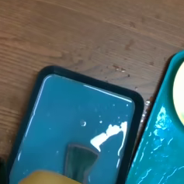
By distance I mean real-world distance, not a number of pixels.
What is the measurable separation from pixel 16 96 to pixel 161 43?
0.964 ft

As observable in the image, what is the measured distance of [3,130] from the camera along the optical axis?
0.45 m

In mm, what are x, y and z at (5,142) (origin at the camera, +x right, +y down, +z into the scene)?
(-139, 82, 442)

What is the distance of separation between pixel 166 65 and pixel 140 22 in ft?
0.34

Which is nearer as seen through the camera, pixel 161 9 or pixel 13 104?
pixel 13 104

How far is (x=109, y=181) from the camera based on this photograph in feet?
1.46

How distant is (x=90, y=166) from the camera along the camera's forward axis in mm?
445

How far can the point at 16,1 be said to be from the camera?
482mm

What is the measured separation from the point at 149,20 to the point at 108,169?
30.2cm

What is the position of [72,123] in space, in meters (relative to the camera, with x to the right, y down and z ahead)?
(-0.032, 0.054, 0.453)

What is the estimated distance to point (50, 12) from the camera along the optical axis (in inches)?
19.13

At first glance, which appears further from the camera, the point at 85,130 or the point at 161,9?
the point at 161,9

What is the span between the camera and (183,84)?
1.573 feet

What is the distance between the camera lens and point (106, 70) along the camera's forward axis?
1.576ft

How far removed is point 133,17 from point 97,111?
204mm

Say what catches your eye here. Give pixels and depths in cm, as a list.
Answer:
- small tray (76,128): 45.2 cm

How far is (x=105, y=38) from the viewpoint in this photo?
489 mm
